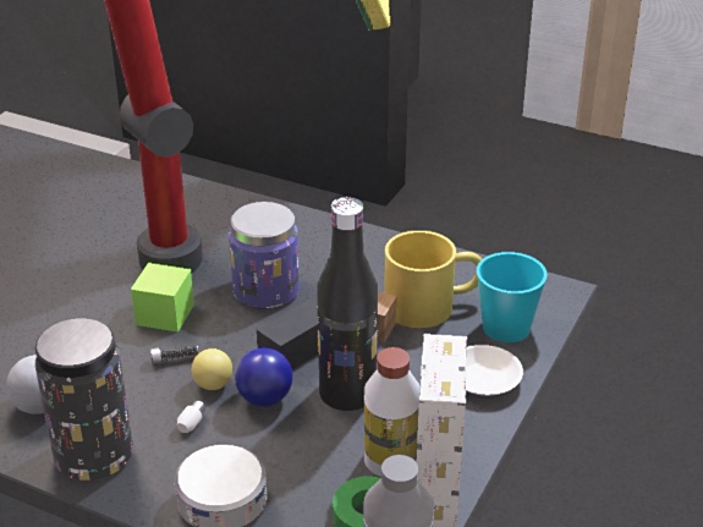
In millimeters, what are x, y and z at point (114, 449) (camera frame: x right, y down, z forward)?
(-226, 177, 1132)

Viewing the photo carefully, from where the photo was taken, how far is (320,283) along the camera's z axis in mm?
1161

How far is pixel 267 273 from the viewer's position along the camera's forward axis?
1.33 m

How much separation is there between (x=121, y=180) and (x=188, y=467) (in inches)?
23.41

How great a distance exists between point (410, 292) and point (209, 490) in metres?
0.34

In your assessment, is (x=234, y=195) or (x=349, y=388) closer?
(x=349, y=388)

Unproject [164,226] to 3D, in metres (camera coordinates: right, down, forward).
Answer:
(-0.219, -0.043, 1.389)

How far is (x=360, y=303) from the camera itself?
115.0 centimetres

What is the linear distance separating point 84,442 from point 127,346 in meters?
0.21

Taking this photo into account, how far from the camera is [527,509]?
222.7 cm

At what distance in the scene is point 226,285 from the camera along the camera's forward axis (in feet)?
4.61

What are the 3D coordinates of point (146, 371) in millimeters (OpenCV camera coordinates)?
(-221, 116, 1278)

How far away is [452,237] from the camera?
296.4 cm

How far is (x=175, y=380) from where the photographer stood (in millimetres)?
1265

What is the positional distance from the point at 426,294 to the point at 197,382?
269 millimetres

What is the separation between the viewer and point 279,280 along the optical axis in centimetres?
134.2

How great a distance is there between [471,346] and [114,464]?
399 mm

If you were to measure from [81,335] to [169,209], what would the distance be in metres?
0.31

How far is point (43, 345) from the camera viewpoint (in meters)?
1.08
